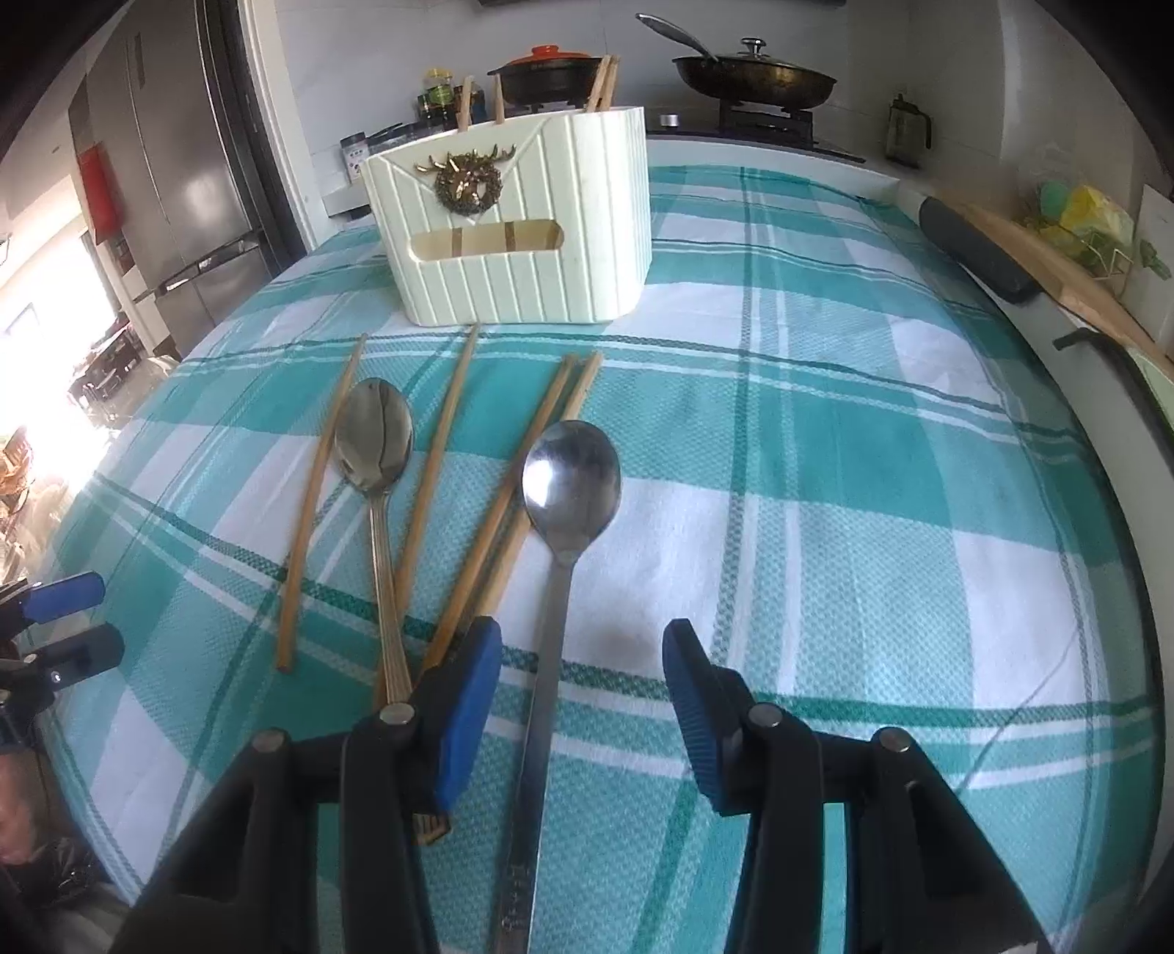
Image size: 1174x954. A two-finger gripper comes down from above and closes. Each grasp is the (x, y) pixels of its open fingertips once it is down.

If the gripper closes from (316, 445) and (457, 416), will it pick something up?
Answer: Yes

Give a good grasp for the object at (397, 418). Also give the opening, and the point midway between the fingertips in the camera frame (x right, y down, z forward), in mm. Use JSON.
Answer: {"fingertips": [[329, 445], [434, 432]], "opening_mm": 60, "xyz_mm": [-95, -32, 196]}

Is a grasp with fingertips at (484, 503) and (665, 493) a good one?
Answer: Yes

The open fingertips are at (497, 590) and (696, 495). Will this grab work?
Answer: No

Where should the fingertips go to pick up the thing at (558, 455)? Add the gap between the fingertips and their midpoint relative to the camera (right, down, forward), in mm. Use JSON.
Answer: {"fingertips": [[473, 531], [663, 455]], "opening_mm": 76, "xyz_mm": [-3, -6, 163]}

